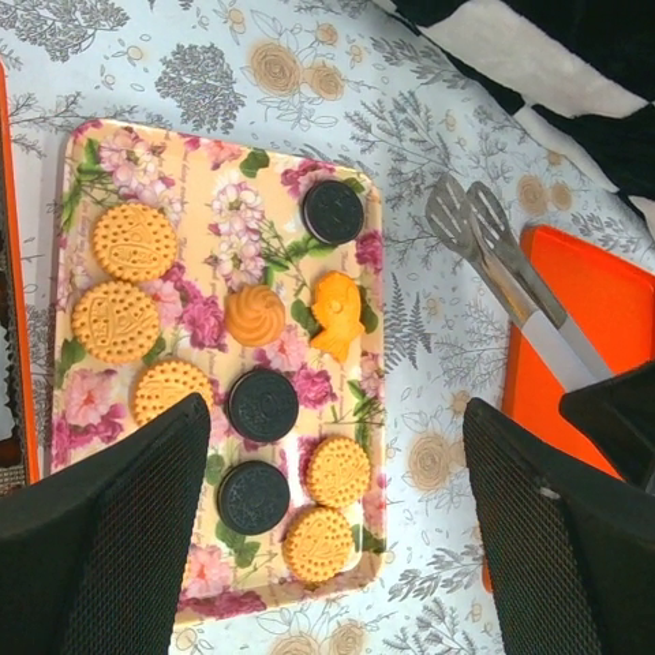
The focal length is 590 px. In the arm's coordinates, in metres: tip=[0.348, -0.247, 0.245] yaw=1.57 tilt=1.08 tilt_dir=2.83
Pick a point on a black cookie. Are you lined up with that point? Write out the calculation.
Black cookie: at (253, 497)
Spot straight below the gripper: (142, 406)
Error right in the picture ~ 0.066 m
Error up in the picture ~ -0.056 m
Picture right, in the arm's axes = (cos(yaw), sin(yaw)) = (cos(1.57), sin(1.57)) = (0.001, 1.000)
Picture up, in the arm's axes = (-sin(yaw), cos(yaw)) = (-1.000, 0.001)
Move = error right * picture right + error up * picture up = 0.066 * (0.001, 1.000) + (-0.056) * (-1.000, 0.001) = (0.056, 0.066) m
Goal = tip + move = (0.348, -0.247) + (0.056, 0.066) = (0.404, -0.181) m
Distance to move = sqrt(0.056**2 + 0.066**2) = 0.087 m
Lined up (within 0.02 m)? 0.087 >= 0.02, so no
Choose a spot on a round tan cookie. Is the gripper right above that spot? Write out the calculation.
Round tan cookie: at (116, 314)
Spot straight below the gripper: (142, 406)
Error right in the picture ~ -0.020 m
Error up in the picture ~ 0.052 m
Picture right, in the arm's axes = (cos(yaw), sin(yaw)) = (cos(1.57), sin(1.57)) = (0.001, 1.000)
Picture up, in the arm's axes = (-sin(yaw), cos(yaw)) = (-1.000, 0.001)
Move = error right * picture right + error up * picture up = -0.020 * (0.001, 1.000) + 0.052 * (-1.000, 0.001) = (-0.052, -0.020) m
Goal = tip + move = (0.348, -0.247) + (-0.052, -0.020) = (0.296, -0.267) m
Distance to move = sqrt((-0.052)**2 + (-0.020)**2) = 0.056 m
Lined up (within 0.02 m)? 0.056 >= 0.02, so no
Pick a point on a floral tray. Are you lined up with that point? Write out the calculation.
Floral tray: at (225, 187)
Spot straight below the gripper: (142, 406)
Error right in the picture ~ 0.046 m
Error up in the picture ~ 0.144 m
Picture right, in the arm's axes = (cos(yaw), sin(yaw)) = (cos(1.57), sin(1.57)) = (0.001, 1.000)
Picture up, in the arm's axes = (-sin(yaw), cos(yaw)) = (-1.000, 0.001)
Move = error right * picture right + error up * picture up = 0.046 * (0.001, 1.000) + 0.144 * (-1.000, 0.001) = (-0.144, 0.046) m
Goal = tip + move = (0.348, -0.247) + (-0.144, 0.046) = (0.204, -0.201) m
Distance to move = sqrt((-0.144)**2 + 0.046**2) = 0.151 m
Lined up (within 0.02 m)? 0.151 >= 0.02, so no
